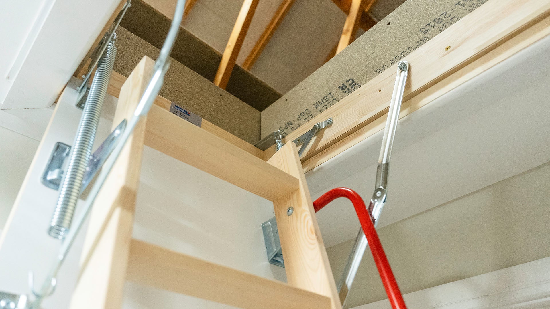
Operator: Estimate the physical length of the ladder rung located at 215,155 from the picture. Report lengths in inches.
Robot: 12.0
Operator: For this image, determine the depth of the coiled metal spring located at 82,145. Report lengths in inches.
Robot: 27.5
Operator: What's the actual width across the ladder rung located at 215,155, in inches?
Robot: 2.7
Operator: Set the gripper width for the coiled metal spring located at 82,145: how wide is it, in inches?
Robot: 1.2
Operator: Checking: how far is the metal support rod located at 379,182 from the ladder rung located at 215,155, in inches?
Robot: 12.7
Operator: Tell me the distance between the pine timber batten located at 204,126 and the coiled metal spring located at 82,145. Report lengths in inches.
Robot: 19.5
